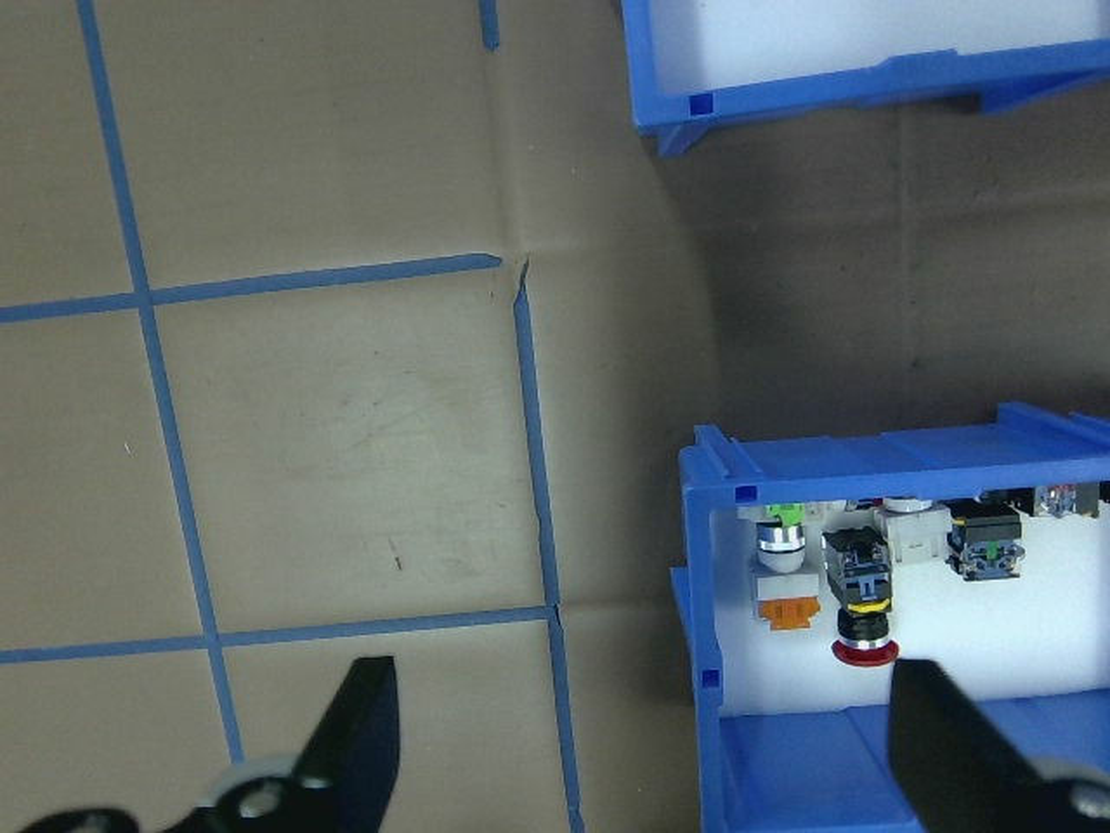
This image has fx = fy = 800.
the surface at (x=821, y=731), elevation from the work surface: 0.049 meters
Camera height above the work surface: 0.505 meters
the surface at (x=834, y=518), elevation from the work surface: 0.036 meters
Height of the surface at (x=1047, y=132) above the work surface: 0.000 meters
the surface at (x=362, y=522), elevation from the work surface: 0.000 meters
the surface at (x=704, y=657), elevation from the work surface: 0.136 meters
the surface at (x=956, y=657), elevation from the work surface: 0.024 meters
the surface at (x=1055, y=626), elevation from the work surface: 0.023 meters
